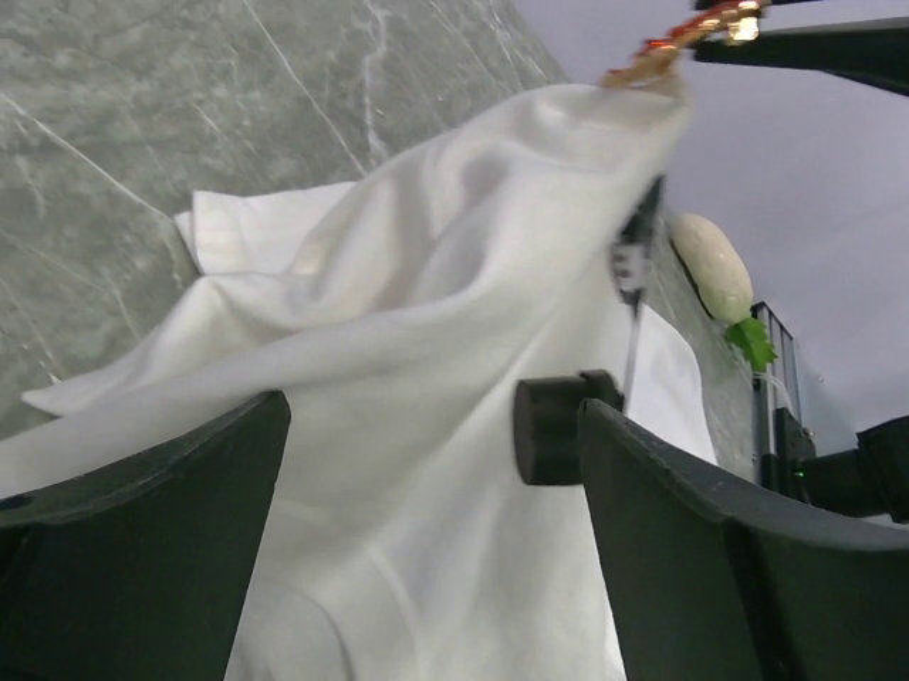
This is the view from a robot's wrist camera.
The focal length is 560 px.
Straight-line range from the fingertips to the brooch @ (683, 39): 0.117 meters.
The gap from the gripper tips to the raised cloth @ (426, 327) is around 0.024 meters.
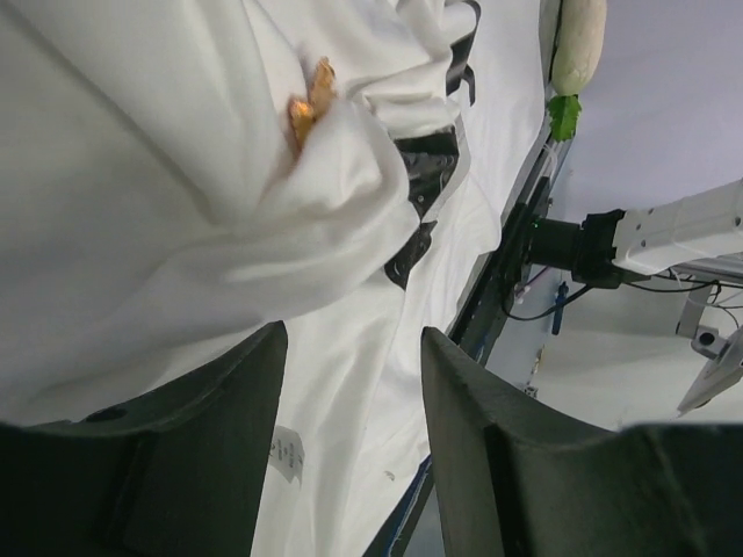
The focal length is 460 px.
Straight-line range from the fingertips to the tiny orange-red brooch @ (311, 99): 0.093 meters.
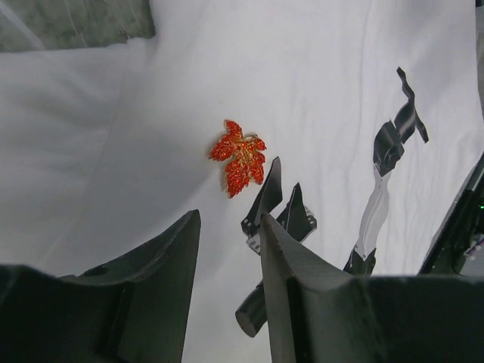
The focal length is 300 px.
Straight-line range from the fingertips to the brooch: 0.053 meters.
